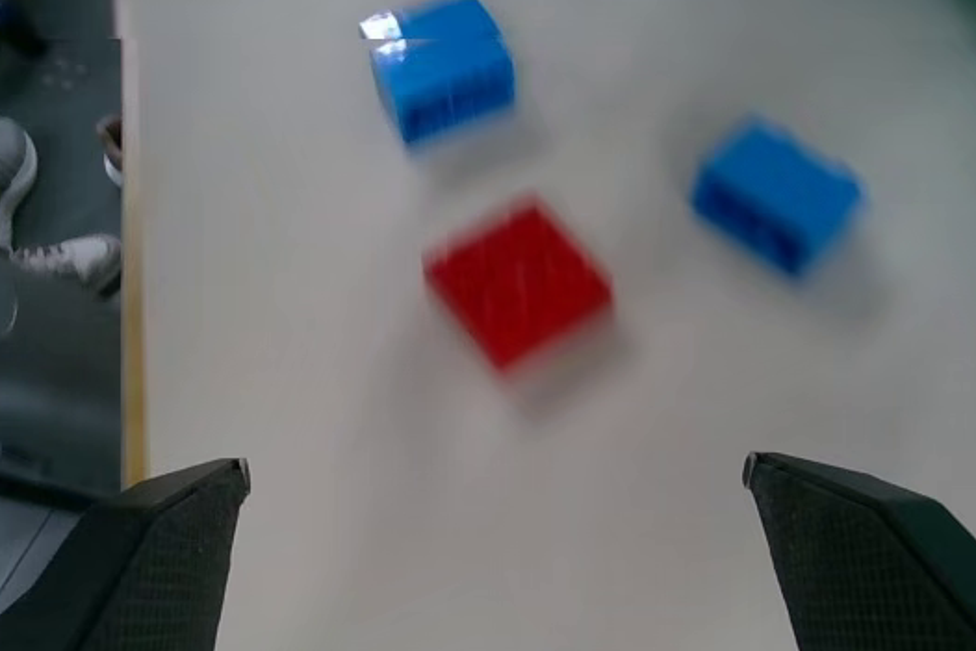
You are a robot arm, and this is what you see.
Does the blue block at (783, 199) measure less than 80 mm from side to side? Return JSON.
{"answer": true}
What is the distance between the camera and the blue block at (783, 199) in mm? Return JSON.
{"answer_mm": 169}
